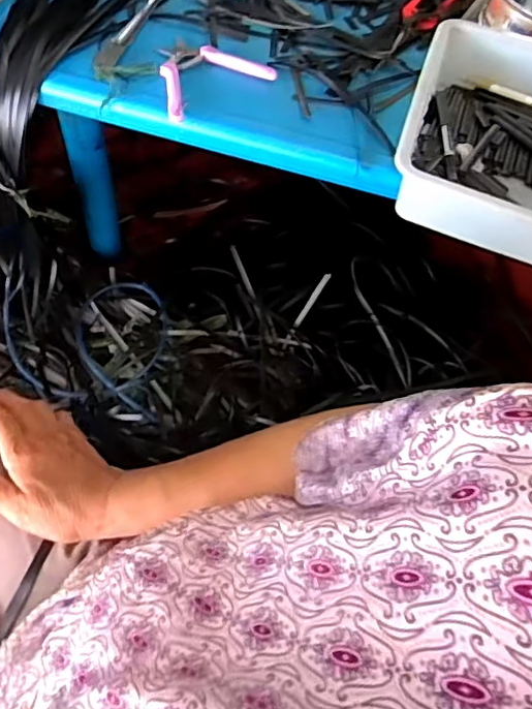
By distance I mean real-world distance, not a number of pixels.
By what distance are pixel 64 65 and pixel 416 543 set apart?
2.042 ft

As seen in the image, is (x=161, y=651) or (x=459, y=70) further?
(x=459, y=70)

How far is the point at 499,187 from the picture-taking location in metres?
0.60

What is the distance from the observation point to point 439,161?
1.991 feet

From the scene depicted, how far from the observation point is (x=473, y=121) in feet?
2.11

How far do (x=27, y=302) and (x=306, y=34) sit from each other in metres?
0.59

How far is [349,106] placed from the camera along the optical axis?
62.4 centimetres

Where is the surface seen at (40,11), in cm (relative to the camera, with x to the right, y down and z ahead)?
(-28.5, -43.3, 64.0)

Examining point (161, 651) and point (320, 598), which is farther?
point (161, 651)

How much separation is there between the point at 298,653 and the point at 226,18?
0.70 m

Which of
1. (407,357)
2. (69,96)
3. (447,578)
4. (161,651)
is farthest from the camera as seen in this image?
(407,357)

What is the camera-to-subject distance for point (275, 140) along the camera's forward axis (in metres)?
0.61

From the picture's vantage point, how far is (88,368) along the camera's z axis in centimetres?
92.1

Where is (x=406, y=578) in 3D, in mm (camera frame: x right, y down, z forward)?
(44, 69, 211)

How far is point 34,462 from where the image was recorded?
474 mm

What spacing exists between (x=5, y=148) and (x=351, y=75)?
16.92 inches

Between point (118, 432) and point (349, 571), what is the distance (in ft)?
2.31

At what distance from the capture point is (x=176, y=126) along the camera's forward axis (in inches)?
23.99

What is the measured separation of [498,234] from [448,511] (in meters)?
0.40

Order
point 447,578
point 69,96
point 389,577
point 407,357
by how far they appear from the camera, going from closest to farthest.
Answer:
point 447,578
point 389,577
point 69,96
point 407,357

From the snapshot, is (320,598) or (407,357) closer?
(320,598)

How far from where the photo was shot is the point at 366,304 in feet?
3.27

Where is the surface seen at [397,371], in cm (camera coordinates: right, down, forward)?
(20.2, 1.5, 96.1)
